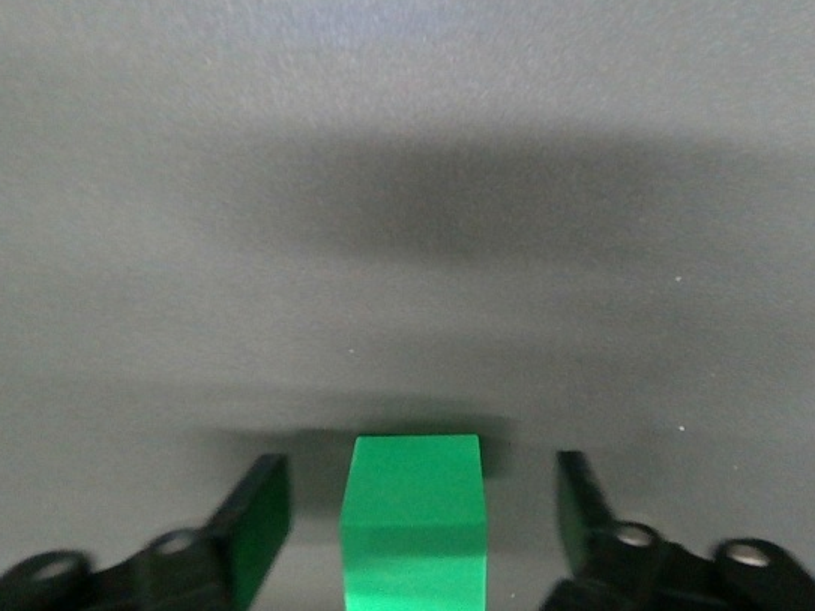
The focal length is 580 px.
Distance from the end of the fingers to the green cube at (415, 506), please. 3.0 cm
